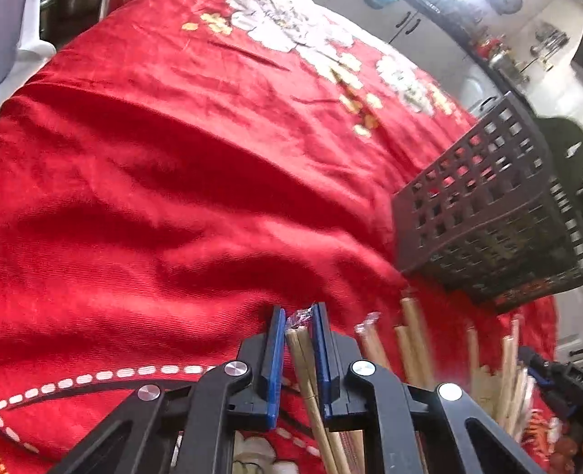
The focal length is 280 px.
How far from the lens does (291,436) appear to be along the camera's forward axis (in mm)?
100

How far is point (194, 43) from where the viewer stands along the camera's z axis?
179mm

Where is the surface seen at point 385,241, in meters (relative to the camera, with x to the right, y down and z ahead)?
(0.060, 0.003, 0.174)

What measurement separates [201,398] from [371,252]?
12.8 cm

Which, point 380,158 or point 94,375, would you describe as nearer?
point 94,375

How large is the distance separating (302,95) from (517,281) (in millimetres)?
230

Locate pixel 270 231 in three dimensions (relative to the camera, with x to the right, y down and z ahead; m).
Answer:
(-0.010, -0.003, 0.134)

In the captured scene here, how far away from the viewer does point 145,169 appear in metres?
0.116

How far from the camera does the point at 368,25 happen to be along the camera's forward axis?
1085mm

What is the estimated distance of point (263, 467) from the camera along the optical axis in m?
0.088

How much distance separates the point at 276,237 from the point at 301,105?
0.400 feet

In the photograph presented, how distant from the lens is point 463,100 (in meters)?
1.168

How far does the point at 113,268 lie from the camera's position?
0.097m

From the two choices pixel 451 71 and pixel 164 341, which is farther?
pixel 451 71

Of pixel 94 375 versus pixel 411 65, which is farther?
pixel 411 65

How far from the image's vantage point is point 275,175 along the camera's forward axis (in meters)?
0.144

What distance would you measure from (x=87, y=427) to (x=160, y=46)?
236 millimetres
